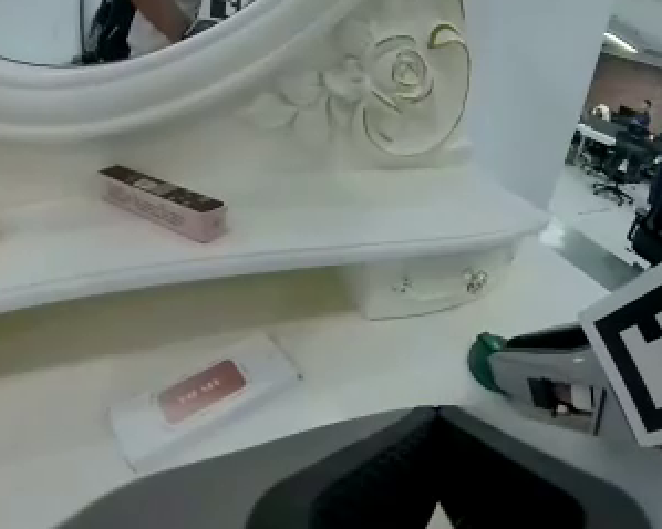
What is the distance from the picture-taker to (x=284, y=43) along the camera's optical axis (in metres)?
0.226

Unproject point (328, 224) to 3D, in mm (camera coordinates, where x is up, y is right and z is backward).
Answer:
(28, -2, -237)

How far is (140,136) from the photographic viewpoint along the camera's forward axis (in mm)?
243

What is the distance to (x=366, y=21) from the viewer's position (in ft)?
0.779

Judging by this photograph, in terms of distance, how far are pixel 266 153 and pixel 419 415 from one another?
24.9 cm

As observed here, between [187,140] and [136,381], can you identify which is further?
[187,140]

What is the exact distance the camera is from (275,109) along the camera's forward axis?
0.266m

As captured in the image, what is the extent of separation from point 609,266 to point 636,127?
272.6cm

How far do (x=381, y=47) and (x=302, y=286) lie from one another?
224mm

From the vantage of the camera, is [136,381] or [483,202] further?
[483,202]

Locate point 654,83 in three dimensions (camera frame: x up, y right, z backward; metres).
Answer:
(2.667, 4.416, -2.898)

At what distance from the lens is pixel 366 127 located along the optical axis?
29.2 cm

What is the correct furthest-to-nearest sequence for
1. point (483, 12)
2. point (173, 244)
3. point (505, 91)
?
point (505, 91), point (483, 12), point (173, 244)

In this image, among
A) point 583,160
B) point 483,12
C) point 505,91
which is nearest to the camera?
point 483,12

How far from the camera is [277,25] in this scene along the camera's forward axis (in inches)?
8.57

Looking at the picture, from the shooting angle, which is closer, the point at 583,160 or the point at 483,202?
the point at 483,202

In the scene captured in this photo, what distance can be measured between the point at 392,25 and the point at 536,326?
0.307 meters

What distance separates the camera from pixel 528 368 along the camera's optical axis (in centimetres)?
17.1

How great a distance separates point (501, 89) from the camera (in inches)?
13.50

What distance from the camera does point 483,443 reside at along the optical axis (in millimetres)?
75

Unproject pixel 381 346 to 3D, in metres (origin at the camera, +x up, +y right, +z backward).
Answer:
(-0.066, 0.039, -0.263)

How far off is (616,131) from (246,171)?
16.209 feet

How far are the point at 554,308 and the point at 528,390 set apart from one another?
166 mm
